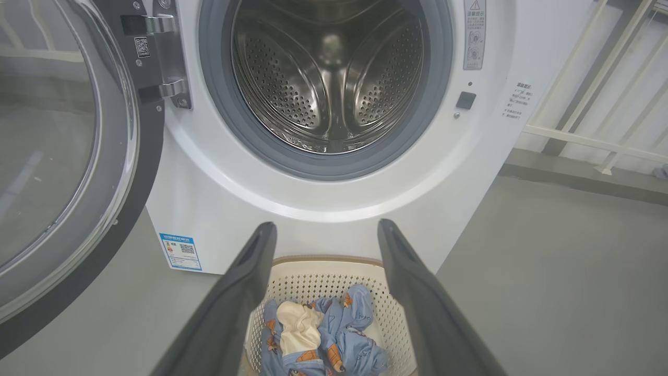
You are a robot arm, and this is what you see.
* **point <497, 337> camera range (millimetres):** 563
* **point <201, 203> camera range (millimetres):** 444
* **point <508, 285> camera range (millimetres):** 684
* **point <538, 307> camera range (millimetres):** 640
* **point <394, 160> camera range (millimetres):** 418
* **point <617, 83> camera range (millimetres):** 1041
